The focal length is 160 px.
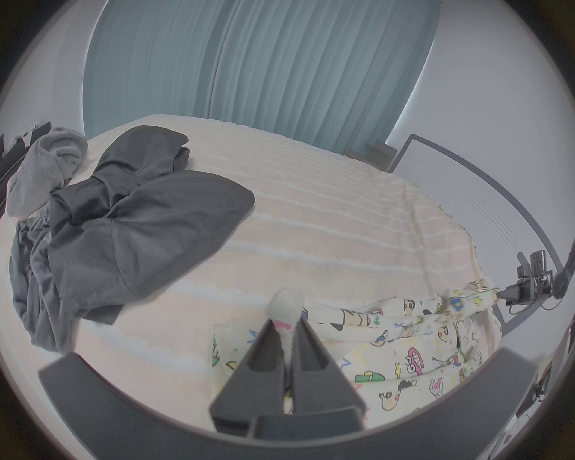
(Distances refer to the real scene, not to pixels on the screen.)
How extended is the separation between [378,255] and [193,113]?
1589mm

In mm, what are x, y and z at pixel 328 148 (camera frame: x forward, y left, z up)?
(1379, -406, 787)

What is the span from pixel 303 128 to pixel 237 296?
4.763 ft

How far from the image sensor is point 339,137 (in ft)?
4.362

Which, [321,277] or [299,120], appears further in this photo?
[299,120]

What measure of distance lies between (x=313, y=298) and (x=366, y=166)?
3.521 feet

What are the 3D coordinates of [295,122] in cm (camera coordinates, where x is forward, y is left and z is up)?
(117.7, -7.6, 92.8)

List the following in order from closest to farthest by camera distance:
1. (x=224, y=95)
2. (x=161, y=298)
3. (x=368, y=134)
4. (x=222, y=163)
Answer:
1. (x=161, y=298)
2. (x=222, y=163)
3. (x=224, y=95)
4. (x=368, y=134)

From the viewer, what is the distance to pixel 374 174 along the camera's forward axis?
824 mm

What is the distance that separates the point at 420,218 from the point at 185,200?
2.526 feet

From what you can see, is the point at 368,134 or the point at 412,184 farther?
the point at 368,134

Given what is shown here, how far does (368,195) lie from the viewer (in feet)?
1.913

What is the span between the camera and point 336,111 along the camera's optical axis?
1131 millimetres

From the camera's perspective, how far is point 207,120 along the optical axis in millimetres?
797

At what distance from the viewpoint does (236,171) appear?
382 mm

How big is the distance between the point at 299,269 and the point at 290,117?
1.372 m

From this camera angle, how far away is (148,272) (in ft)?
0.375

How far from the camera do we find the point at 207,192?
0.214 metres

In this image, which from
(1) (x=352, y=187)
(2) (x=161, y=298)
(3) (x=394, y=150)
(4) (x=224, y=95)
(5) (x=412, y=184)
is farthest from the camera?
(3) (x=394, y=150)

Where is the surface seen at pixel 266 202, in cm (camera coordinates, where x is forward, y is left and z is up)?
(31.7, 4.1, 5.6)

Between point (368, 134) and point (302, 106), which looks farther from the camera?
point (368, 134)

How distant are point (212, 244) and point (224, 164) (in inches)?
11.55

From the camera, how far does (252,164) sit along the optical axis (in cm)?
44.4
